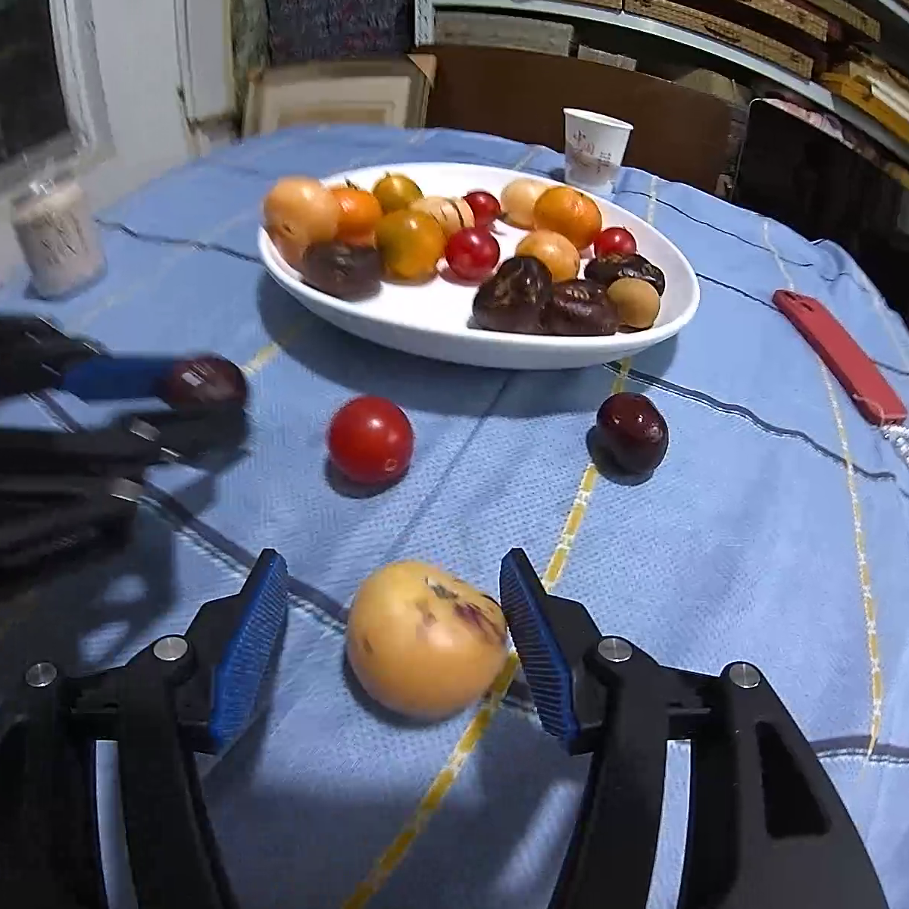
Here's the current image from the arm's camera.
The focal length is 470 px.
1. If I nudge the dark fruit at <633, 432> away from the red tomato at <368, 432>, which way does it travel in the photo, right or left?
Right.
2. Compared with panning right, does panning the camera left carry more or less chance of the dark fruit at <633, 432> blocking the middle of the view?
Less.
